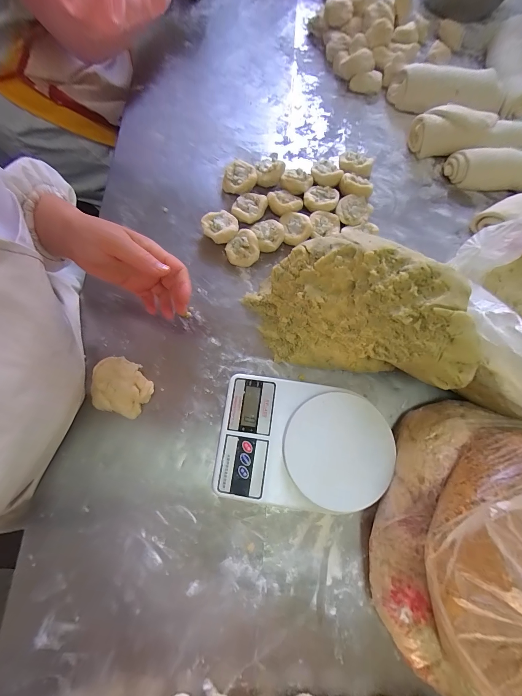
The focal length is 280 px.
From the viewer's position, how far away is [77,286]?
0.41 metres

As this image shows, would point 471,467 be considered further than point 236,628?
No

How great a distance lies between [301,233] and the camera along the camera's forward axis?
0.42 metres

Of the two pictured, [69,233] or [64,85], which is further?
[64,85]

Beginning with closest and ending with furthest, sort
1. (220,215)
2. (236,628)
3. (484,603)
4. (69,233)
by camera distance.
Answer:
(484,603)
(69,233)
(236,628)
(220,215)

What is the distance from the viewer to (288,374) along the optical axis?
0.40 m

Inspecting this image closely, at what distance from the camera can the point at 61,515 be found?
33.8cm

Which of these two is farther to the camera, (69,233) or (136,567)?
(136,567)

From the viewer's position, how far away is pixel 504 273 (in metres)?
0.36

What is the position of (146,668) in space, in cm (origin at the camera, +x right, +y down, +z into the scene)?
(-13.1, 36.6, 31.7)

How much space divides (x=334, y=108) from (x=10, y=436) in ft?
2.19

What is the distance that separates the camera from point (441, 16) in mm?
530

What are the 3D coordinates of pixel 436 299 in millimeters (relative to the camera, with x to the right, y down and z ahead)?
(179, -49, 283)

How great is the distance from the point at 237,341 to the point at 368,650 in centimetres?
40.5

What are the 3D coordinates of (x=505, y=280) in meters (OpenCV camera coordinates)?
(0.313, -0.086, 0.355)

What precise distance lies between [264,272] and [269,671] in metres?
0.50

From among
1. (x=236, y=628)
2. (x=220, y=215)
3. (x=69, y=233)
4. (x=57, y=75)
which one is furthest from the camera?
(x=57, y=75)

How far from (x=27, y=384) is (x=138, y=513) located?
214 millimetres

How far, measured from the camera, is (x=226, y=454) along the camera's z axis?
35.1cm

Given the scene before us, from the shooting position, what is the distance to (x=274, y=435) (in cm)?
35.4

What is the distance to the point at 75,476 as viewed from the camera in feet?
1.15

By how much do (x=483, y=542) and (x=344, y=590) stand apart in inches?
7.83

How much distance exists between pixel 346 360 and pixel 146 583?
363 mm
